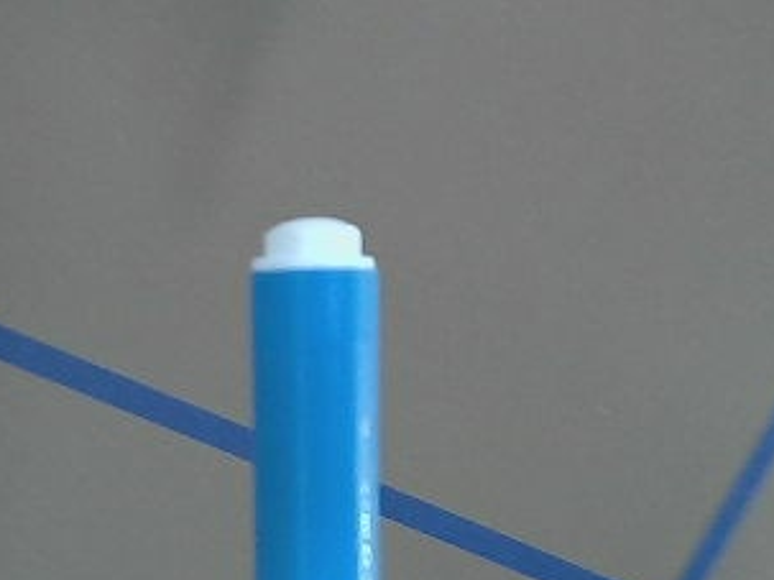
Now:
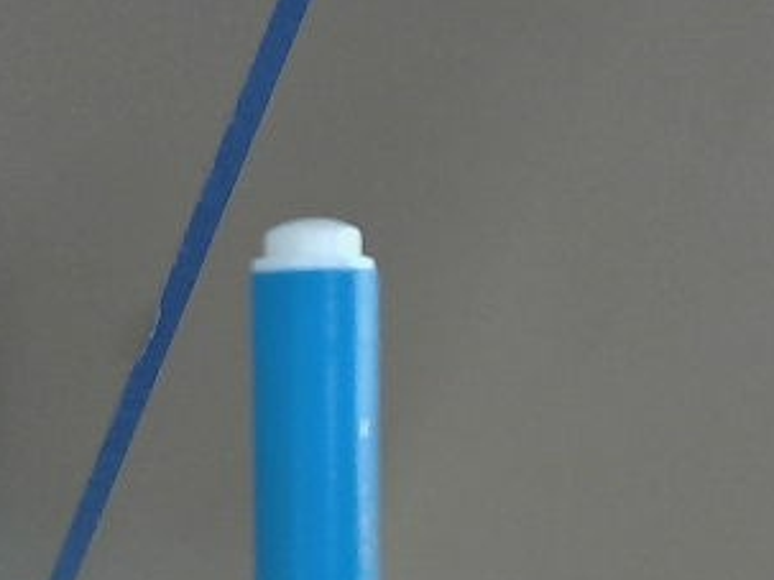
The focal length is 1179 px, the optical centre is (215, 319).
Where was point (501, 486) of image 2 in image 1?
out of view
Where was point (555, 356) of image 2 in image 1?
out of view
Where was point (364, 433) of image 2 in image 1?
moved
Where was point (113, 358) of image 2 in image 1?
out of view
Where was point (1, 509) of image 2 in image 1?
out of view
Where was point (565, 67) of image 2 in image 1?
out of view
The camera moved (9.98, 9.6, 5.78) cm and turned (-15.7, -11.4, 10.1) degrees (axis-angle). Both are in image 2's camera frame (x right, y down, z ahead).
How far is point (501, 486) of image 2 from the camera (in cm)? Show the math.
Same point in image 1: out of view, so can't triangulate
Depth ≈ 46.6 cm
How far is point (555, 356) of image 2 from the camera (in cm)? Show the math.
Same point in image 1: out of view, so can't triangulate
Depth ≈ 44.0 cm
